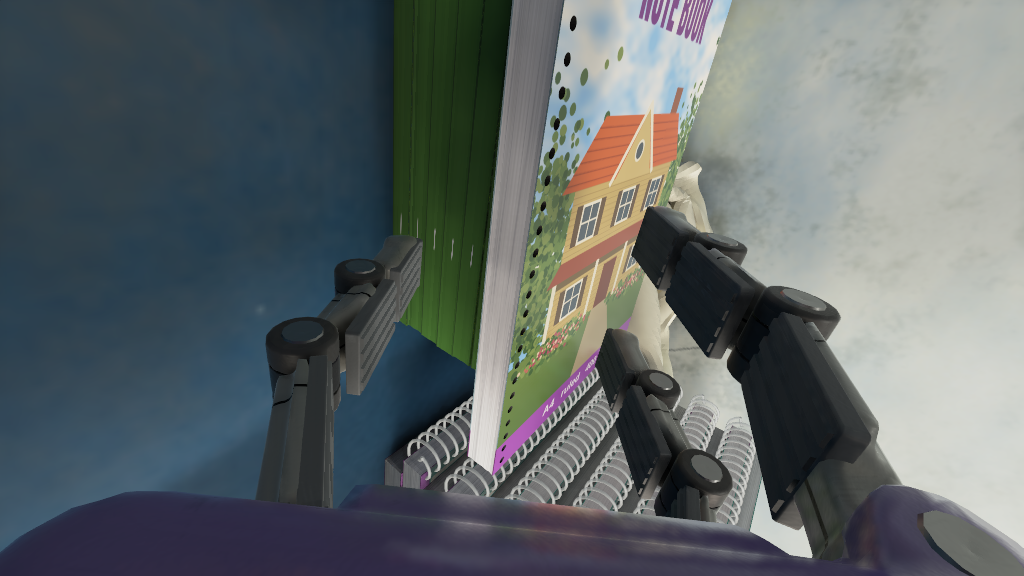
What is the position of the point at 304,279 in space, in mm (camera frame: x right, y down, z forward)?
(-106, -4, 205)

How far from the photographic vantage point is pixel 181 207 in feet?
0.500

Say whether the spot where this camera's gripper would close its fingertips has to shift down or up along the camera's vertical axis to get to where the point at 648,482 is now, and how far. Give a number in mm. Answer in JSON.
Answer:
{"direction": "down", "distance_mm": 54}

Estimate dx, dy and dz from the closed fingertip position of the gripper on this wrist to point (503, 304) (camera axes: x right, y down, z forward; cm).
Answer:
(-0.8, 0.4, 3.6)

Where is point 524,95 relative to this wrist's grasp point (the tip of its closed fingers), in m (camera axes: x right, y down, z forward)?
(0.001, -0.072, -0.005)

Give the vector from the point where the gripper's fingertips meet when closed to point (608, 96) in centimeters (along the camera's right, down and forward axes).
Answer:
(3.7, -8.4, 2.3)

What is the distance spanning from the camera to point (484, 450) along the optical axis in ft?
0.761

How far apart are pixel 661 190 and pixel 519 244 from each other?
168 millimetres

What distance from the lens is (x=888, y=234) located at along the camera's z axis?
0.457m

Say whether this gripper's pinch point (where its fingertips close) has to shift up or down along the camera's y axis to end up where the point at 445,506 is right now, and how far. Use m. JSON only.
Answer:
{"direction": "down", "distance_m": 0.017}

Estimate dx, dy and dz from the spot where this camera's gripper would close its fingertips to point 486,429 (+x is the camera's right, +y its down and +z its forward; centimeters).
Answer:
(-1.8, 7.5, 7.7)

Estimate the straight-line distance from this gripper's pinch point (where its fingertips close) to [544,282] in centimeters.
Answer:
4.5

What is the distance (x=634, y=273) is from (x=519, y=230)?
0.180 meters

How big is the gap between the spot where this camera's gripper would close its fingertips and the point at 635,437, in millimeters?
60

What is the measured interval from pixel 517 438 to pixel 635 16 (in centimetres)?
22.2

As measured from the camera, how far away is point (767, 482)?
0.064 metres

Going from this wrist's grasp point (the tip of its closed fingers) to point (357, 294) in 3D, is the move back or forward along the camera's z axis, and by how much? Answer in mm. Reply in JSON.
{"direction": "back", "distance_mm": 36}

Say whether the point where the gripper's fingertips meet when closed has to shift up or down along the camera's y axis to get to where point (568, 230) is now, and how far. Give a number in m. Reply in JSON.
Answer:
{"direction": "up", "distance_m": 0.031}

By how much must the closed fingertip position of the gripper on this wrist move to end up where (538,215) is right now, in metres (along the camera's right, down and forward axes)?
(0.007, -0.033, 0.014)

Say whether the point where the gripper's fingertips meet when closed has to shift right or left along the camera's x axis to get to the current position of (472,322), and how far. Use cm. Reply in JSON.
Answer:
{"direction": "left", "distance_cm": 2.5}
